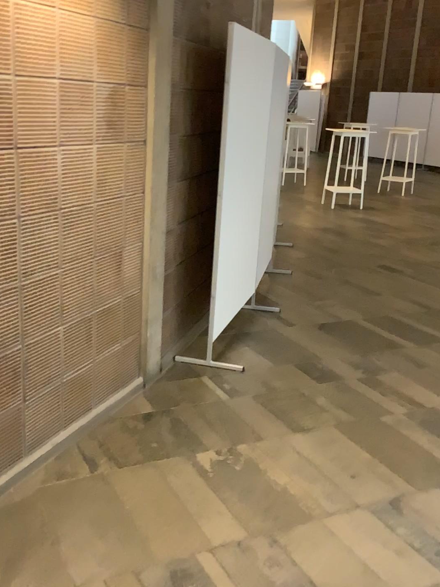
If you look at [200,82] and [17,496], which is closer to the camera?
[17,496]

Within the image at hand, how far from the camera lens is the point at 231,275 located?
14.8ft

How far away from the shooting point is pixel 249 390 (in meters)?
3.68

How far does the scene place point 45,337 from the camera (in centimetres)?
272

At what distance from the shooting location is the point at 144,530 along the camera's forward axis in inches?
95.8

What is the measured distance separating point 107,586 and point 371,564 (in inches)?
35.8

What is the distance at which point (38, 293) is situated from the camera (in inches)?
104

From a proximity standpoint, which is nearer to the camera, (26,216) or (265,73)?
(26,216)

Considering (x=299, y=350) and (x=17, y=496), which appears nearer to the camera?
(x=17, y=496)

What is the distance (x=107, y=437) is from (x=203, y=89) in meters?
2.22

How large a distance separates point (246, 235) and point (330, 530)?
8.26 feet

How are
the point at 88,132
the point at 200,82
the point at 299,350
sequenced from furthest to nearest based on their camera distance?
the point at 299,350 → the point at 200,82 → the point at 88,132

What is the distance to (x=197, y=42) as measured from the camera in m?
3.85

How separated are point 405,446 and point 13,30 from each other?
245cm

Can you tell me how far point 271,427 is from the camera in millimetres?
3268

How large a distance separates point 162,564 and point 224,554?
223 mm

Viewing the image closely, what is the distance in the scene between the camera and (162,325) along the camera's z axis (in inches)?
151

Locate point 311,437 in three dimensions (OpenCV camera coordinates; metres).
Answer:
(0.44, 0.69, 3.19)

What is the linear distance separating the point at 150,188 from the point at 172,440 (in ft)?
4.20

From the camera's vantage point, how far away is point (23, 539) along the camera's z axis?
2.34 metres

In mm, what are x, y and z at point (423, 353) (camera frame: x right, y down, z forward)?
(1342, 392, 4376)

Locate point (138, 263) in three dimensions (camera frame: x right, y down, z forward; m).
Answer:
(-0.42, -0.16, 3.38)

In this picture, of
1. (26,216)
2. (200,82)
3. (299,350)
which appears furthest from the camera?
(299,350)
